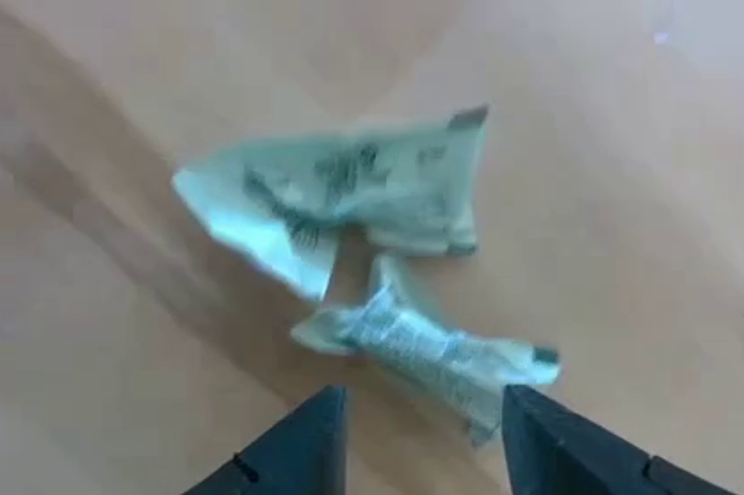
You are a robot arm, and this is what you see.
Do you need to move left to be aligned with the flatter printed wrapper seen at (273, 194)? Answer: yes
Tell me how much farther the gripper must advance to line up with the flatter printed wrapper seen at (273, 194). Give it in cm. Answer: 1.6 centimetres
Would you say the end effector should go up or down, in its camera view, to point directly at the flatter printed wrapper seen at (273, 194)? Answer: up
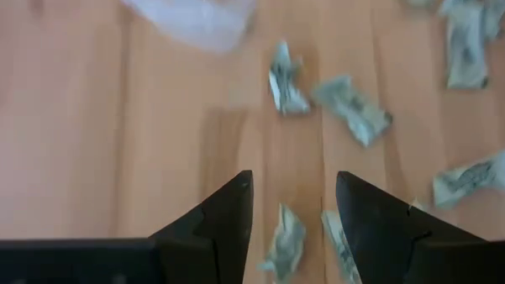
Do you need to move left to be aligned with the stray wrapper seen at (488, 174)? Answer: no
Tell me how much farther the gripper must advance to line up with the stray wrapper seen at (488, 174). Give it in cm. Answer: 6.9 centimetres
